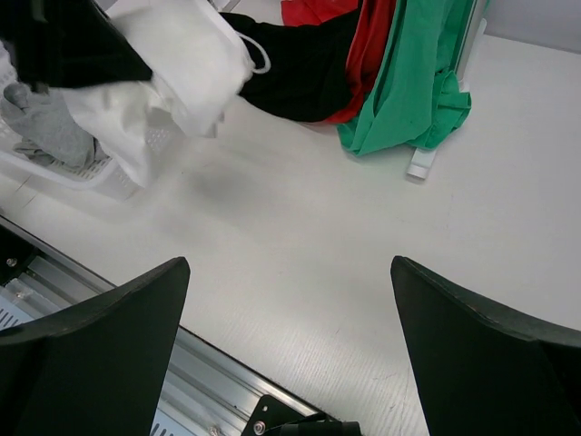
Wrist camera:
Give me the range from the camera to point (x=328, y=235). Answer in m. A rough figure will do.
0.51 meters, roughly.
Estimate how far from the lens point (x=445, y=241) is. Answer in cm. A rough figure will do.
Approximately 49 centimeters.
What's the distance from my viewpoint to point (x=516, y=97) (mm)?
The camera is 585 millimeters from point (x=516, y=97).
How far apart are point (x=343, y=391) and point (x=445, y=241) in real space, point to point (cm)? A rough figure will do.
24 centimeters or so.
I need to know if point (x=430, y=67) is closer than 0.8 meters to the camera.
Yes.
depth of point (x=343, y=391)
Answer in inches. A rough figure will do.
Roughly 16 inches.
